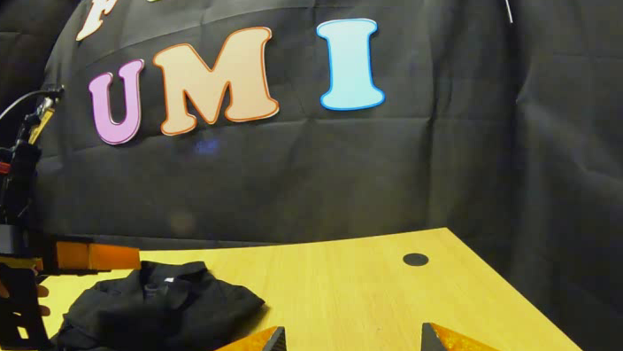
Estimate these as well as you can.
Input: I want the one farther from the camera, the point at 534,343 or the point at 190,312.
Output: point at 190,312
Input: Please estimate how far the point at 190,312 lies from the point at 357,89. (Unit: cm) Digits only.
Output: 68.6
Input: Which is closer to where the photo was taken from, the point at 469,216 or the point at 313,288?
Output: point at 313,288
